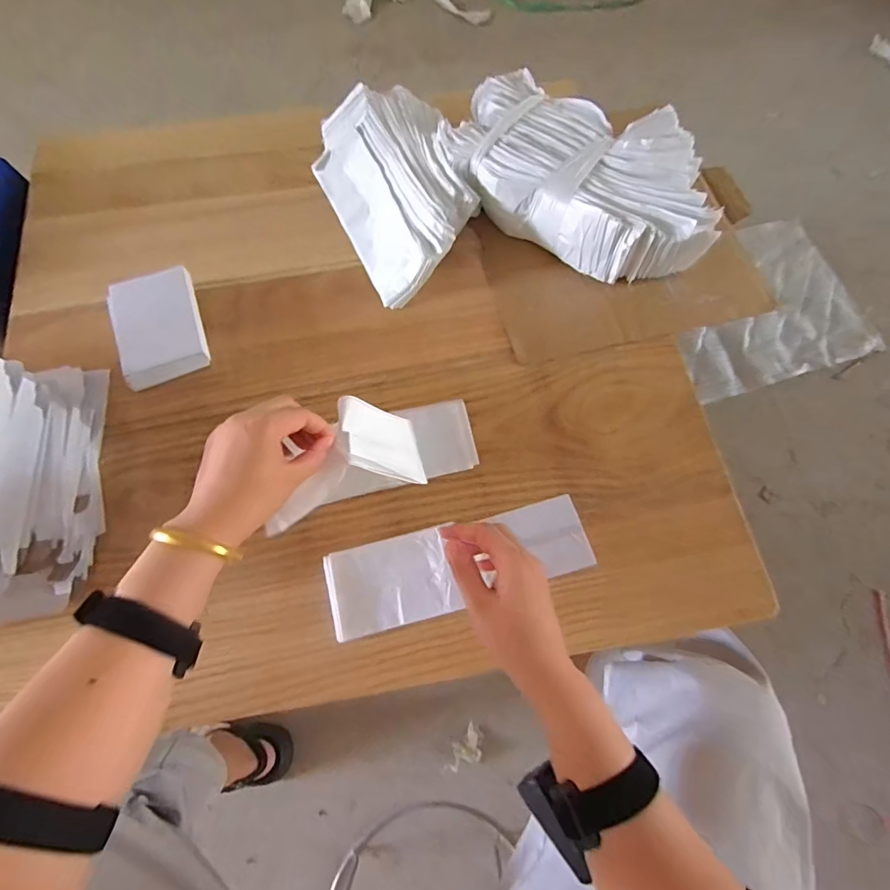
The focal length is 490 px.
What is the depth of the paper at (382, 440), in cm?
48.1
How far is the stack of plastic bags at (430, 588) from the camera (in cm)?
48.8
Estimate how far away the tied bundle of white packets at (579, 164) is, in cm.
58.7
